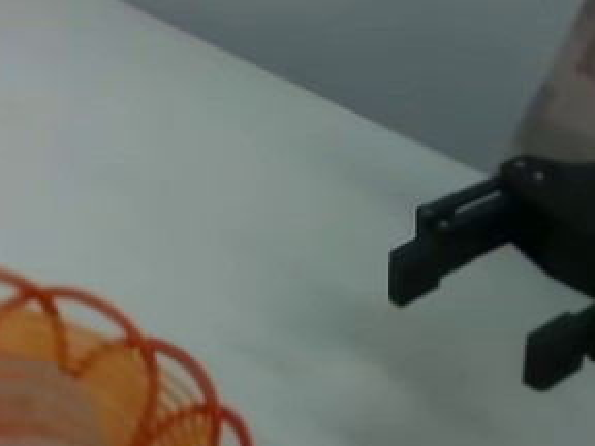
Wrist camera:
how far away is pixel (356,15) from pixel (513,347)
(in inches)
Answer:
Pixel (356,15) lies at a distance from pixel (513,347) of about 11.9 in.
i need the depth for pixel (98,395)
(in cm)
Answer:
Pixel (98,395) lies at roughly 36.2 cm from the camera.
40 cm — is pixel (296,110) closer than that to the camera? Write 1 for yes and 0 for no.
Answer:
0
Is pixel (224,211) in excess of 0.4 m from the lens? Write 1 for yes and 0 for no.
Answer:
1
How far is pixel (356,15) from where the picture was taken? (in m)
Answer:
Seen from the camera, pixel (356,15) lies at a depth of 0.808 m.
